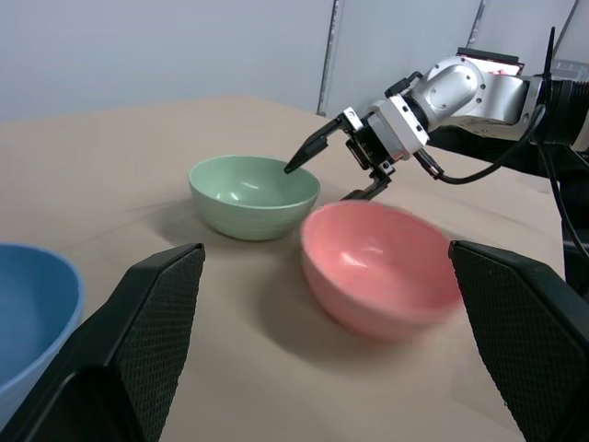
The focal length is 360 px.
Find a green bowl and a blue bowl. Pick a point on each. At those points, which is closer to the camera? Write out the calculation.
Green bowl: pixel (244, 195), depth ≈ 42.6 cm
Blue bowl: pixel (41, 284), depth ≈ 23.7 cm
Depths: 23.7 < 42.6
Answer: blue bowl
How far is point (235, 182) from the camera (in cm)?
42.7
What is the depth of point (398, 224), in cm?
34.1
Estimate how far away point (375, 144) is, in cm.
34.9
